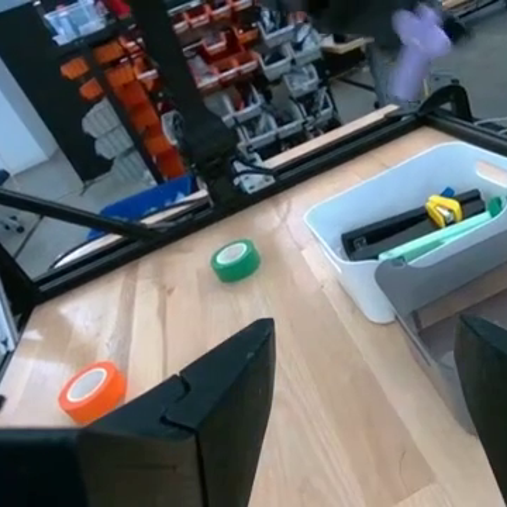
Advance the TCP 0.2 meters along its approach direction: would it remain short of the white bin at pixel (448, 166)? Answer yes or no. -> yes
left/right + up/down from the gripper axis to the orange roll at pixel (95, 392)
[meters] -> It's 0.238 meters to the left and 0.232 meters down in the gripper's frame.
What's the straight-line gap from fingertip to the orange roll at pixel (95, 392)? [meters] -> Roughly 0.436 meters.
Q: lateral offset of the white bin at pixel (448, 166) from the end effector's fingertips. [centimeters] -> Roughly 13.3 centimeters to the right.
